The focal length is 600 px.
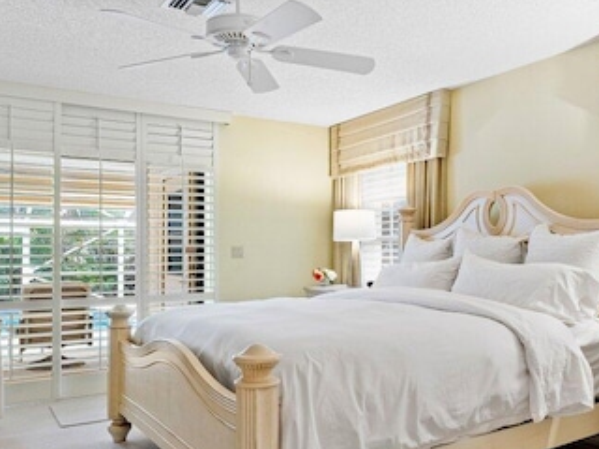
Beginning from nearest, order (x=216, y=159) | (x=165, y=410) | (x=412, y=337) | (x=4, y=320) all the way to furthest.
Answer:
(x=412, y=337), (x=165, y=410), (x=4, y=320), (x=216, y=159)

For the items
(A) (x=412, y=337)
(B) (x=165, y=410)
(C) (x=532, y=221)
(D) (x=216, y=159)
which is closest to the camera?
(A) (x=412, y=337)

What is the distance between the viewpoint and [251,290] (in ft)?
19.5

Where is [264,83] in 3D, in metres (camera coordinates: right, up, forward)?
(-0.18, 0.79, 3.47)

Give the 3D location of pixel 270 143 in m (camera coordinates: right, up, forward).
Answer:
(-0.27, 0.80, 6.10)

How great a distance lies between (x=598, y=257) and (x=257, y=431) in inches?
90.4

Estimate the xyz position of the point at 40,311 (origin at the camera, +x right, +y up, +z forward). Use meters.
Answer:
(-2.08, -0.72, 5.02)

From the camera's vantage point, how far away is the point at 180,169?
5.66 metres

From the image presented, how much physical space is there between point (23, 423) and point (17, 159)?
6.76ft

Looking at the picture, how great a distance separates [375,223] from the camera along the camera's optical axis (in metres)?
5.76

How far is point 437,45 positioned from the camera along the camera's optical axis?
12.7ft

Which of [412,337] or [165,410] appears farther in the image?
[165,410]

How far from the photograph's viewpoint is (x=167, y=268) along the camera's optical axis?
5.55 m

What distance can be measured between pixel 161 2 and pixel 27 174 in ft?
8.03

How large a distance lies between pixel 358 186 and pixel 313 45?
2366 millimetres

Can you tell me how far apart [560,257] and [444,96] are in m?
1.96

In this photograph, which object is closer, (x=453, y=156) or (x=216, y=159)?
(x=453, y=156)

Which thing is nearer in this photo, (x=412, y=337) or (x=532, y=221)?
(x=412, y=337)

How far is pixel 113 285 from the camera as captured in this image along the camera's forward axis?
529cm

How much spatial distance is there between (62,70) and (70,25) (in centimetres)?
98

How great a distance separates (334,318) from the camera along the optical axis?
115 inches

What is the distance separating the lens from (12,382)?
4.82 meters

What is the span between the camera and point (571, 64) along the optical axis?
3.86 meters
